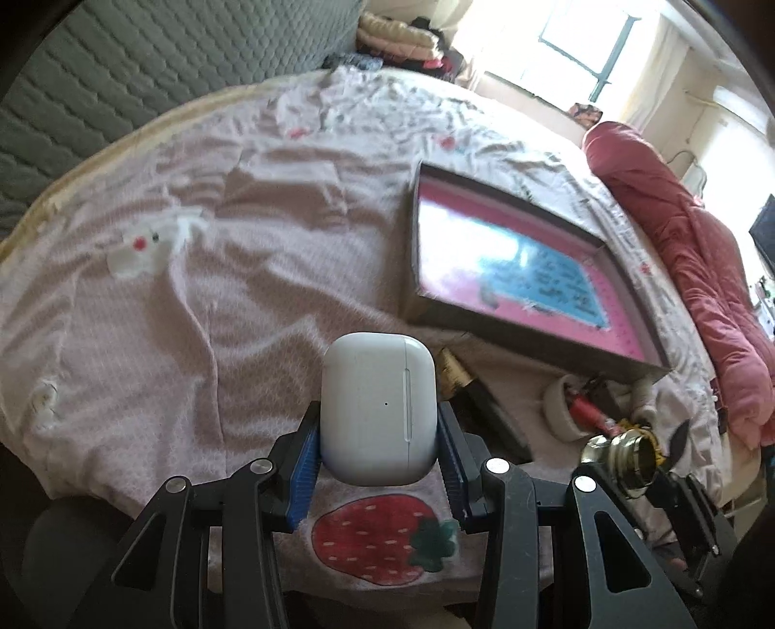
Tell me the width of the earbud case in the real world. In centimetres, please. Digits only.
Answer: 4.1
